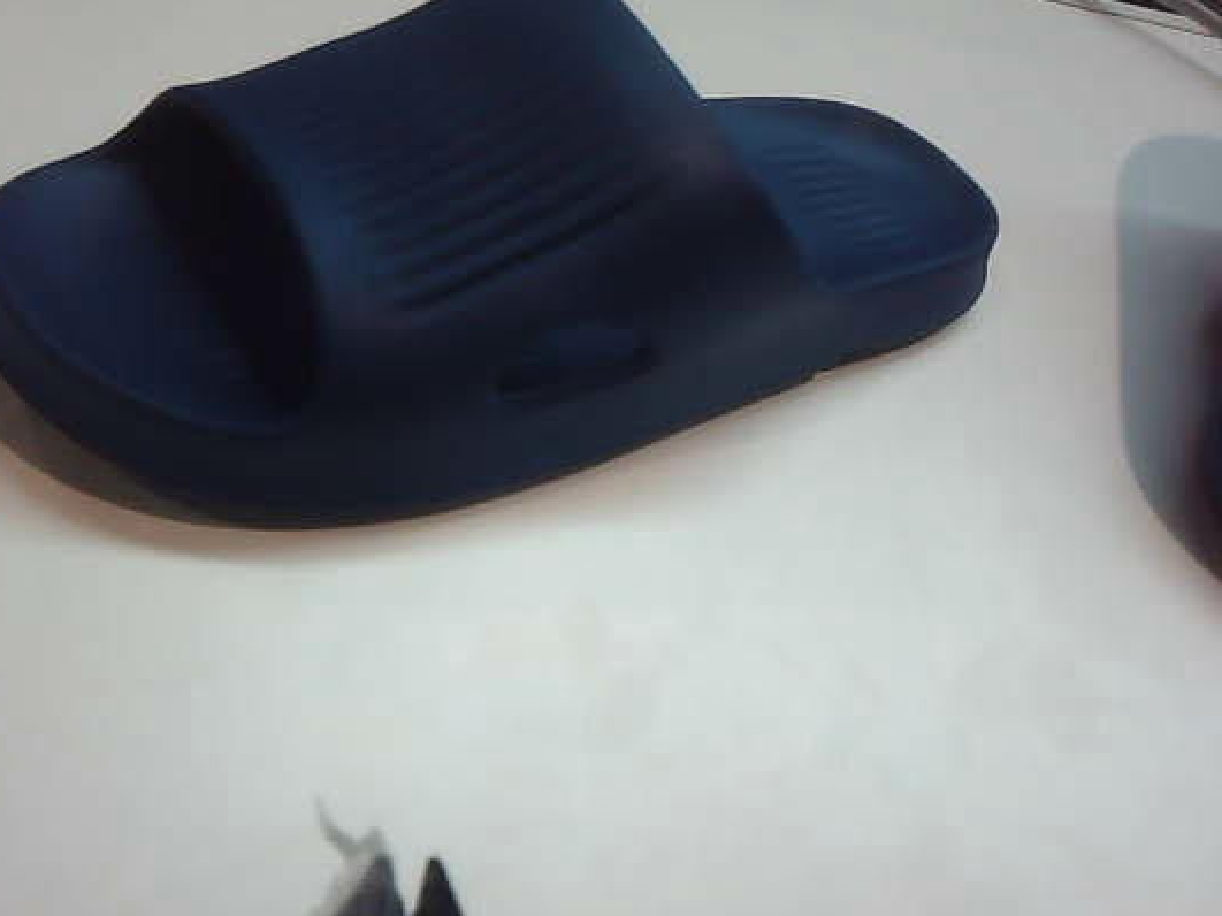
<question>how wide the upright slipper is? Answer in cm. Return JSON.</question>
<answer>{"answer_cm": 10.7}</answer>
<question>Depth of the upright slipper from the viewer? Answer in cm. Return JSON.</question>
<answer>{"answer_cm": 20.2}</answer>
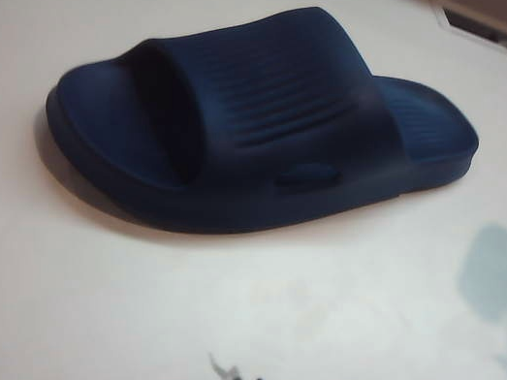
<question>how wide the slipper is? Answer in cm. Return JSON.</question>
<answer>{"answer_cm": 10.7}</answer>
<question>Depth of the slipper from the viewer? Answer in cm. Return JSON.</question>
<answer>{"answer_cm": 20.2}</answer>
